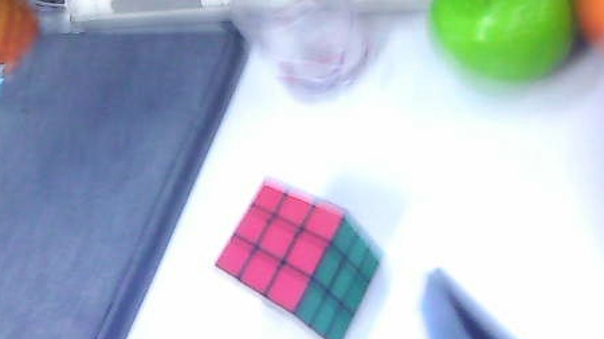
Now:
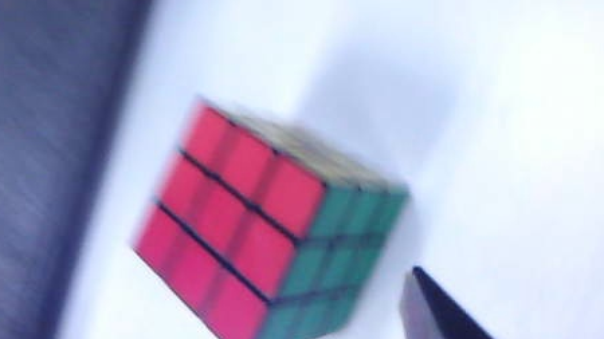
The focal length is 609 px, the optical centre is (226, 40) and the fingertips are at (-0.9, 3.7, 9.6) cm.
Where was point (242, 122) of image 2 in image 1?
[291, 193]
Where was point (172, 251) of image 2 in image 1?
[244, 260]
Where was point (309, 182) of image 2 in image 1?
[333, 217]
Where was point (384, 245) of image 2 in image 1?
[366, 291]
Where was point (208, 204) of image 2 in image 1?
[269, 232]
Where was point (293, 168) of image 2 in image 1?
[323, 211]
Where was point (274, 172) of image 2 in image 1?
[311, 215]
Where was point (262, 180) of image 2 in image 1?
[305, 218]
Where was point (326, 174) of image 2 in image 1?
[342, 218]
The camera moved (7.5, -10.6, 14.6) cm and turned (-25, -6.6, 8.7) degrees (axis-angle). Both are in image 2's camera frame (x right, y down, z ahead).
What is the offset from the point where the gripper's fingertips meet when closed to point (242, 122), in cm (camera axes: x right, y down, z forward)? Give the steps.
Match in image 1: (291, 193)
Lens distortion: small
Without the rotation = (291, 193) rotated by (25, 6.6, -8.7) degrees = (365, -94)
Shift in y = -94 - 122 = -216 px
Pixels from centre = -94 - 40 = -134 px
Depth = (focal length * move down - pixels from centre * move ahead) / shift = (609 * (-10.6) - (-134) * 14.6) / (-216) = (-6455.4 - (-1956.4)) / (-216) = -4499 / (-216) = 20.8 cm
Right of the camera = (x - centre x) * depth / focal length = (242 - 226) * 20.8 / 609 = 0.5 cm
Down from the camera = (y - centre y) * depth / focal length = (122 - 40) * 20.8 / 609 = 2.8 cm
From the fingertips = (right, down, depth) - fingertips = (0.5, 2.8, 20.8) - (-0.9, 3.7, 9.6) = (1.4, -0.9, 11.2) cm
If I closed now, would that point be between the fingertips? no
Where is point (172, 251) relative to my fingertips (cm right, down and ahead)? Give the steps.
Match in image 1: (244, 260)
Lens distortion: small
Without the rotation = (244, 260) rotated by (25, 6.6, -8.7) degrees = (325, -23)
Shift in y = -23 - 251 = -274 px
Pixels from centre = -23 - 40 = -63 px
Depth = (focal length * move down - pixels from centre * move ahead) / shift = (609 * (-10.6) - (-63) * 14.6) / (-274) = (-6455.4 - (-919.8)) / (-274) = -5535.6 / (-274) = 20.2 cm
Right of the camera = (x - centre x) * depth / focal length = (172 - 226) * 20.2 / 609 = -1.8 cm
Down from the camera = (y - centre y) * depth / focal length = (251 - 40) * 20.2 / 609 = 7.0 cm
From the fingertips = (right, down, depth) - fingertips = (-1.8, 7.0, 20.2) - (-0.9, 3.7, 9.6) = (-0.9, 3.3, 10.6) cm
If I closed now, would that point be between the fingertips? no
